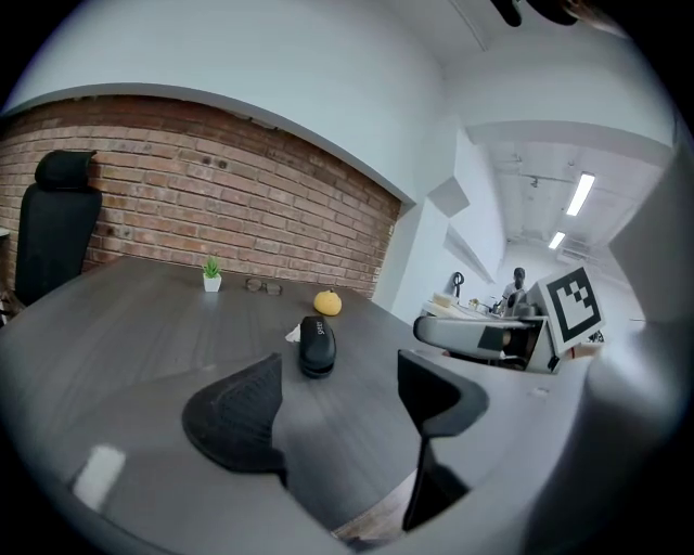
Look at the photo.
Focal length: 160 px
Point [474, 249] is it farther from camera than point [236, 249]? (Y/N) Y
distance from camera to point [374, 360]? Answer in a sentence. From where the picture was taken, point [374, 360] is about 375 mm away.
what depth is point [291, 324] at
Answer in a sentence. Seen from the camera, point [291, 324] lies at a depth of 424 mm.
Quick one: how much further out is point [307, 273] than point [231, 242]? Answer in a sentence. In this image, point [307, 273] is behind point [231, 242] by roughly 243 mm.
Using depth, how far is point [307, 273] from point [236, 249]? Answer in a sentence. The distance separating point [307, 273] and point [236, 249] is roughly 364 mm.
